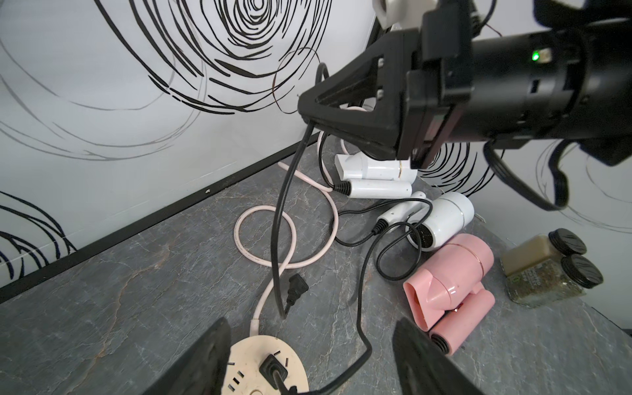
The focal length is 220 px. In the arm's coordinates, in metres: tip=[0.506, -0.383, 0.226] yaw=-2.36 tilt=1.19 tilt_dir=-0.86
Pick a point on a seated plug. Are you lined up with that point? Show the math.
Seated plug: pixel (271, 367)
Going straight down, the gripper lands at: (280, 370)
Gap right in the picture ≈ -0.010 m
Gap up in the picture ≈ 0.001 m
Picture right, in the arm's axes = (cos(yaw), sin(yaw)) = (cos(-2.36), sin(-2.36)) = (-0.710, -0.704)
Picture up, in the arm's axes = (-sin(yaw), cos(yaw)) = (0.704, -0.710)
Move = gap right × picture right + gap up × picture up = -0.010 × (-0.710, -0.704) + 0.001 × (0.704, -0.710) = (0.008, 0.006) m
Goal = tip + move = (0.506, -0.383) + (0.008, 0.006) = (0.514, -0.377) m
Distance to move = √(0.008² + 0.006²) = 0.010 m
Lined up (within 0.02 m)? 0.010 < 0.02, so yes
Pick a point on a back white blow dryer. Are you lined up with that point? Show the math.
Back white blow dryer: pixel (372, 171)
Going straight down, the gripper lands at: (280, 370)
Gap right in the picture ≈ 0.146 m
Gap up in the picture ≈ 0.293 m
Picture right, in the arm's axes = (cos(yaw), sin(yaw)) = (cos(-2.36), sin(-2.36)) = (-0.710, -0.704)
Picture up, in the arm's axes = (-sin(yaw), cos(yaw)) = (0.704, -0.710)
Move = gap right × picture right + gap up × picture up = 0.146 × (-0.710, -0.704) + 0.293 × (0.704, -0.710) = (0.103, -0.311) m
Goal = tip + move = (0.506, -0.383) + (0.103, -0.311) = (0.609, -0.694) m
Distance to move = √(0.103² + (-0.311)²) = 0.328 m
Lined up (within 0.02 m)? 0.328 ≥ 0.02, so no
